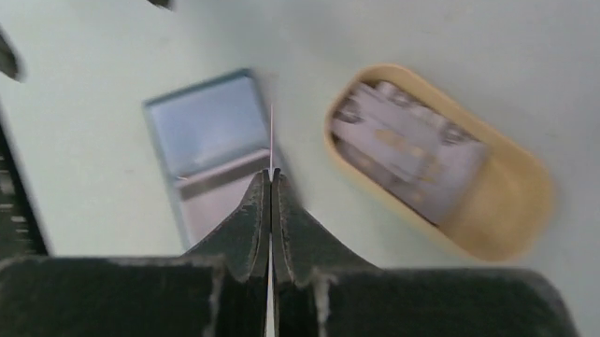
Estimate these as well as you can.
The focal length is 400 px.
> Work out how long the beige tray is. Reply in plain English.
Judging from the image, the beige tray is about 200 mm long.
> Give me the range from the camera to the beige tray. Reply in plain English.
In camera coordinates, the beige tray has a depth of 349 mm.
